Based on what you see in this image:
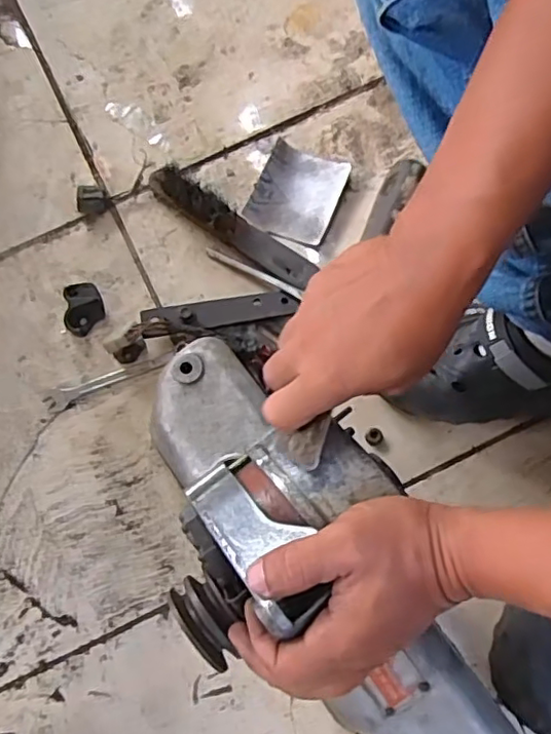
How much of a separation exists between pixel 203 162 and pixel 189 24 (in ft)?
0.599

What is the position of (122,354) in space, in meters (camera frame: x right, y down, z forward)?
(-0.155, -0.012, 0.619)

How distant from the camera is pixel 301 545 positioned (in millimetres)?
306

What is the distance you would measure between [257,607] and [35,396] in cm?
38.8

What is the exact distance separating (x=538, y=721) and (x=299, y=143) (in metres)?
0.590

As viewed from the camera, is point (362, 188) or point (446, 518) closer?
point (446, 518)

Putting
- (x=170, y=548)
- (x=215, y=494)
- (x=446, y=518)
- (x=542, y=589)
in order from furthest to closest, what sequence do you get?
(x=170, y=548)
(x=215, y=494)
(x=446, y=518)
(x=542, y=589)

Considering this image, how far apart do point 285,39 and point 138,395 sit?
1.475 ft

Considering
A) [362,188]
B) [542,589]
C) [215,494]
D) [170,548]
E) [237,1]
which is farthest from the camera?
[237,1]

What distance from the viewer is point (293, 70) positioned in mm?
709

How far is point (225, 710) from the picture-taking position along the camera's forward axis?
531 mm

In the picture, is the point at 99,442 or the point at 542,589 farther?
the point at 99,442

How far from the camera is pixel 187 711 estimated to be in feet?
1.746

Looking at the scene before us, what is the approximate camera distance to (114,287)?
25.39 inches

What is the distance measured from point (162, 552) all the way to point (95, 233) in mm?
343

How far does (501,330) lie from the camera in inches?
19.43

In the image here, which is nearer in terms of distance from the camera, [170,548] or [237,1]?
[170,548]

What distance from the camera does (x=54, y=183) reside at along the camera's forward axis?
0.675m

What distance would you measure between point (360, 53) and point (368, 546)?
610 millimetres

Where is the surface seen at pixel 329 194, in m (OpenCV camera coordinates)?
(0.057, -0.183, 0.658)

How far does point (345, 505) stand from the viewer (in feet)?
1.175

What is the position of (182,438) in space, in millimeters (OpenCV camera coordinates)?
(-80, 62, 524)

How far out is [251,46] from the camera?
2.358 feet
